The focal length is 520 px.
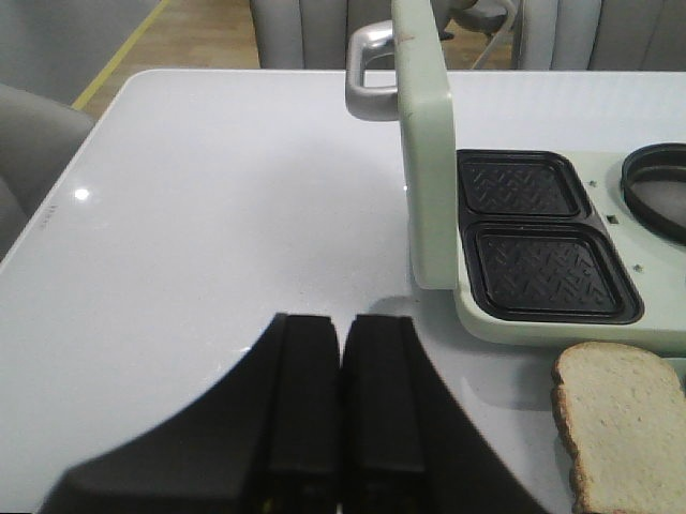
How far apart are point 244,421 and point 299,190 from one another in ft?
1.86

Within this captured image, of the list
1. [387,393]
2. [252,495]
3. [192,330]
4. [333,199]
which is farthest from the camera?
[333,199]

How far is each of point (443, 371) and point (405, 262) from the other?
0.13 m

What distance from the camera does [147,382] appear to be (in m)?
0.44

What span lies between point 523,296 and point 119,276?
0.38 m

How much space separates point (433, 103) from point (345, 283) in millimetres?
252

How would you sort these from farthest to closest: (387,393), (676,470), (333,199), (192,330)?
(333,199)
(192,330)
(676,470)
(387,393)

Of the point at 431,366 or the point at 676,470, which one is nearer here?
the point at 431,366

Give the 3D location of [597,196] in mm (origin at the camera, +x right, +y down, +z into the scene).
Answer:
(257, -37, 536)

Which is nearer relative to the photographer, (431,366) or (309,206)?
(431,366)

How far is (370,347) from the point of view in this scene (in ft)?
0.33

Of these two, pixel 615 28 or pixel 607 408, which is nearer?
pixel 607 408

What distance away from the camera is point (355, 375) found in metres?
0.09

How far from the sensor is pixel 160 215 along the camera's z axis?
0.60 meters

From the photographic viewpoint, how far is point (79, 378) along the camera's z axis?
0.44 m

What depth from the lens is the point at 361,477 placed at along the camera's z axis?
0.235 feet

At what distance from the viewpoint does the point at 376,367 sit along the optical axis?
0.09m

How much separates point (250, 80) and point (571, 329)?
2.085ft

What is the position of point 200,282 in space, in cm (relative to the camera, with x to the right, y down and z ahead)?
(-14.2, 4.9, 52.3)

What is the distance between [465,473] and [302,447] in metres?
0.02

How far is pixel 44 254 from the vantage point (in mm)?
550

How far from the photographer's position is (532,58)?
1.21m

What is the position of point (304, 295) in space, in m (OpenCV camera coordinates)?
(-0.038, 0.060, 0.513)
